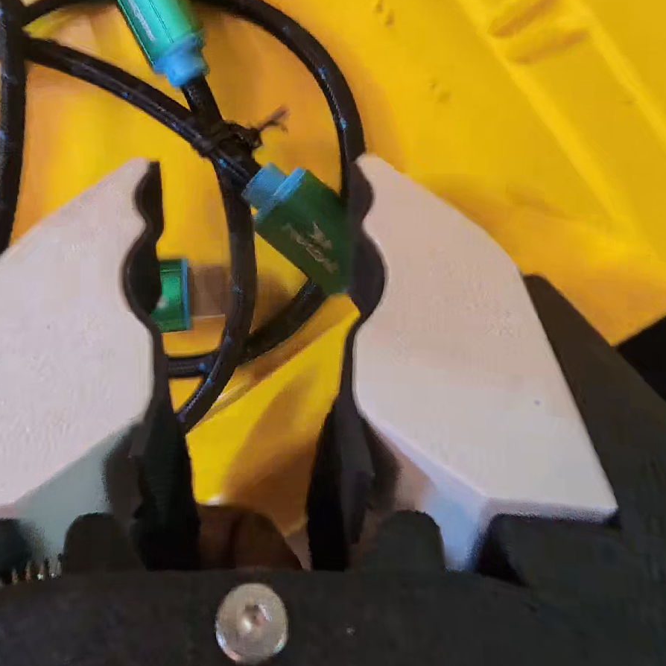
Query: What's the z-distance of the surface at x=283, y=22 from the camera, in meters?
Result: The surface at x=283, y=22 sits about 0.135 meters away.
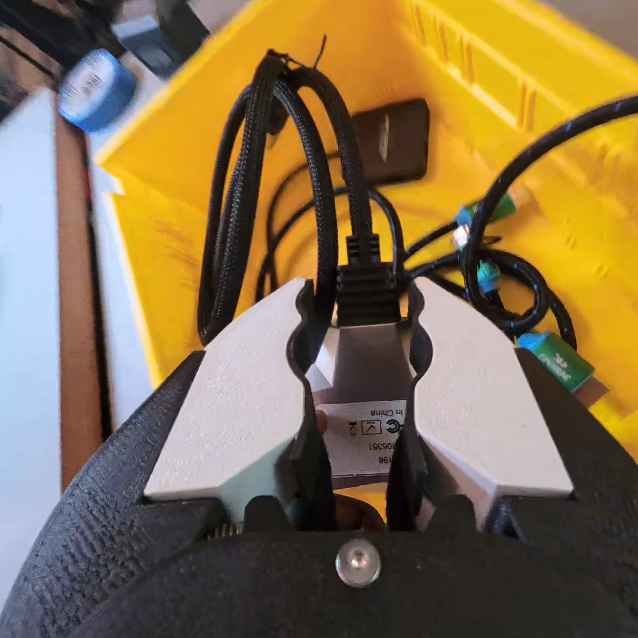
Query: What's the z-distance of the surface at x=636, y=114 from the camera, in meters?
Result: The surface at x=636, y=114 sits about 0.100 meters away.
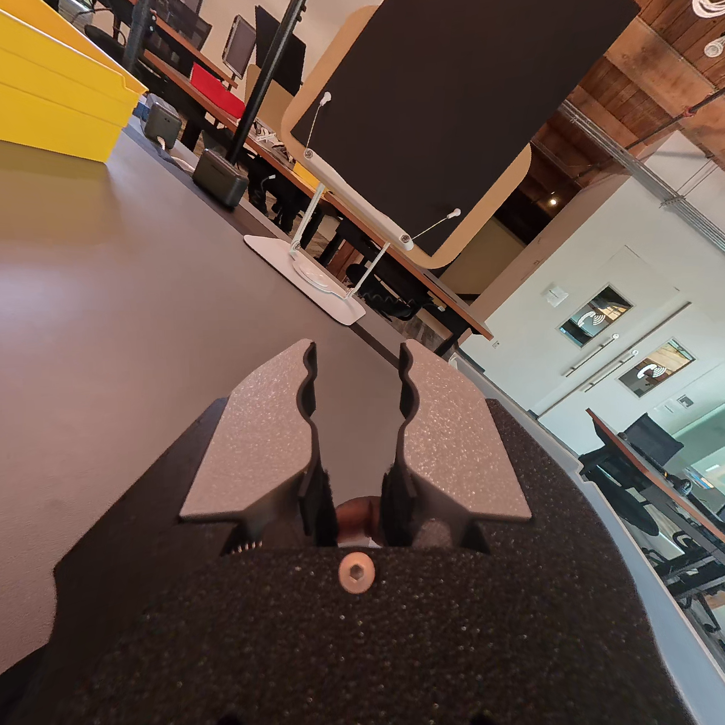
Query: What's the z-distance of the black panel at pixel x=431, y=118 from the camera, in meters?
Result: The black panel at pixel x=431, y=118 sits about 0.446 meters away.
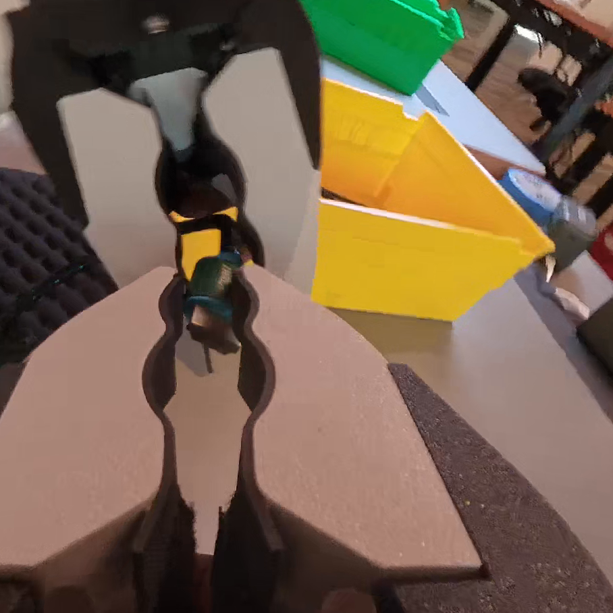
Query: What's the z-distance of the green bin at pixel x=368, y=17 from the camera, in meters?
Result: The green bin at pixel x=368, y=17 sits about 0.798 meters away.
